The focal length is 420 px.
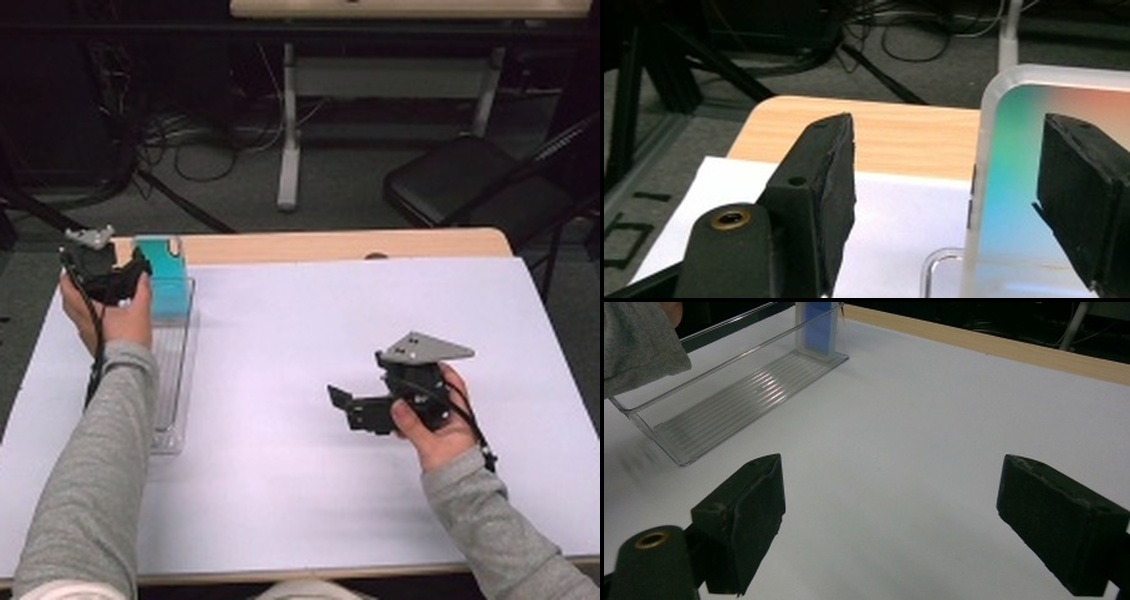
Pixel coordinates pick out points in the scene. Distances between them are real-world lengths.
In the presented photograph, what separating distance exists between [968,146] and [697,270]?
268 mm

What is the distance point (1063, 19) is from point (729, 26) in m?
1.265

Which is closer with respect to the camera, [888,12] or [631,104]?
[631,104]

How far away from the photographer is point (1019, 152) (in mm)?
114

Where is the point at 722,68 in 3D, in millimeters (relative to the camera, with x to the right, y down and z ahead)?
(-391, -223, 1206)

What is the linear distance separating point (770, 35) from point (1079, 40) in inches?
44.28

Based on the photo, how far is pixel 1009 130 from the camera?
115mm

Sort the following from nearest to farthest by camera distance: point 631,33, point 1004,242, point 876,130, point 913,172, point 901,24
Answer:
point 1004,242 < point 913,172 < point 876,130 < point 631,33 < point 901,24

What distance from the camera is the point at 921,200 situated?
0.257 metres

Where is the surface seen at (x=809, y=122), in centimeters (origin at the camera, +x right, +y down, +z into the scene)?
(-4.5, -2.2, 34.3)

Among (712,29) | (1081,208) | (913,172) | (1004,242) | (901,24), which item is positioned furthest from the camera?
(901,24)

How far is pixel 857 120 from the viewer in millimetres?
343

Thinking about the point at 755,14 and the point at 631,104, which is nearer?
the point at 631,104

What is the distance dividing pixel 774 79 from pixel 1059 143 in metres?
1.410

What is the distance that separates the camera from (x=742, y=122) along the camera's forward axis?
1.306 m

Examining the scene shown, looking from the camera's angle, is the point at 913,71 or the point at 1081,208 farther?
the point at 913,71

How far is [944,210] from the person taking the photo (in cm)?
25.1

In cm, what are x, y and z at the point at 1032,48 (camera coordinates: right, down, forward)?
(61.2, -37.1, 147.6)

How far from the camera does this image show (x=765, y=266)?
2.50 inches

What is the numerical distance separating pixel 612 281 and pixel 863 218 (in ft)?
3.001

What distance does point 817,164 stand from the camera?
85 mm

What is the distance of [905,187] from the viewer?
266mm

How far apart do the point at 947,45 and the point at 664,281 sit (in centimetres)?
156.8
